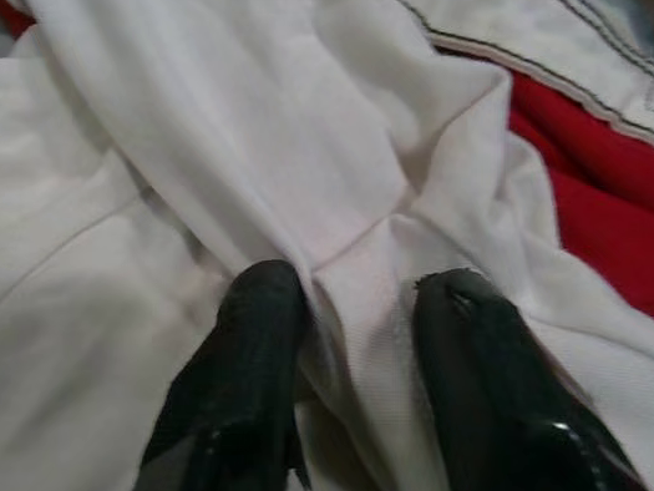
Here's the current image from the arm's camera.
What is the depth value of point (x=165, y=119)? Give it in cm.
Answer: 11.9 cm
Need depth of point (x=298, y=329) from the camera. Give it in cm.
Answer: 8.8 cm
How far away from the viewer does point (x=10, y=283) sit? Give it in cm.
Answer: 10.9 cm
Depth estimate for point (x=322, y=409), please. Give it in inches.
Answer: 3.9 in
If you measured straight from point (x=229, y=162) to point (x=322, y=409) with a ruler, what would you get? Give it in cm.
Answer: 5.6 cm
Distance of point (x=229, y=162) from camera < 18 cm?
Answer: Yes
